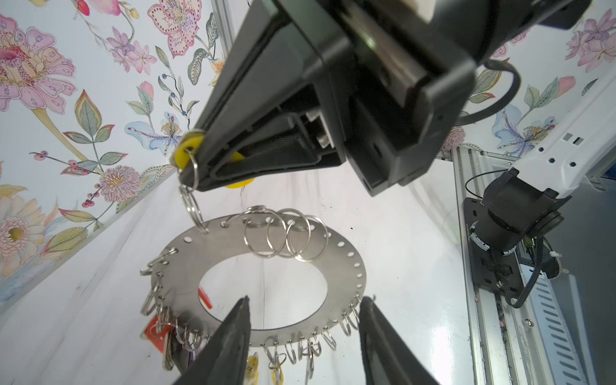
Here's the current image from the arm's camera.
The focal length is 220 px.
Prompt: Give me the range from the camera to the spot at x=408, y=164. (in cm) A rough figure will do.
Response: 8cm.

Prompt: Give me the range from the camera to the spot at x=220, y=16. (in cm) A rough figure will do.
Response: 67cm.

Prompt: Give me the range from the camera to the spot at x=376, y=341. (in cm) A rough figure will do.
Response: 7cm.

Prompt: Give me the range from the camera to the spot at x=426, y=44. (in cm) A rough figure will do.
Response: 6cm.

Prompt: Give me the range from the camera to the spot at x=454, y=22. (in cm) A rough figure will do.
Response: 7cm.

